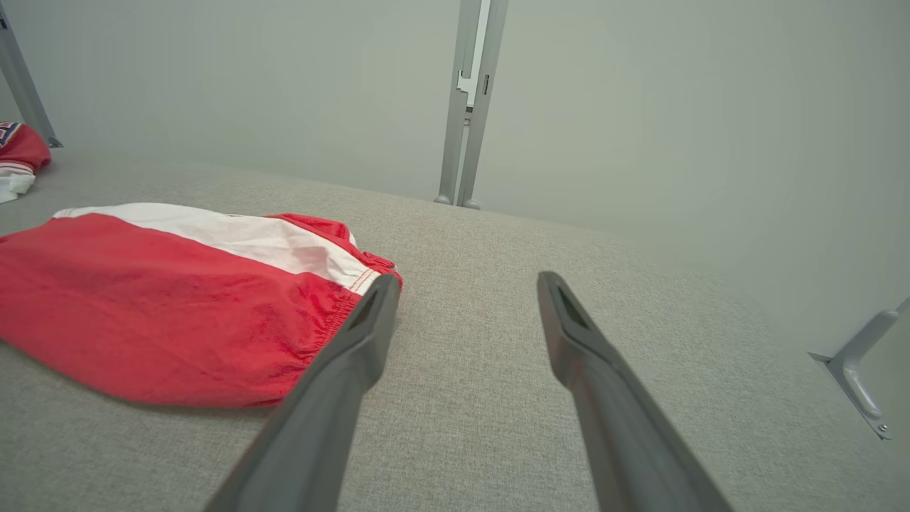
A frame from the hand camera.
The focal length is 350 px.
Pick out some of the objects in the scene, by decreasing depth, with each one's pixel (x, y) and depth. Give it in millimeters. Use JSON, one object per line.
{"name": "gray metal bracket", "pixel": [475, 140], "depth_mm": 748}
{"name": "gray metal bracket", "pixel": [465, 48], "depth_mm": 654}
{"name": "red and white garment", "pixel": [148, 303], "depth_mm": 216}

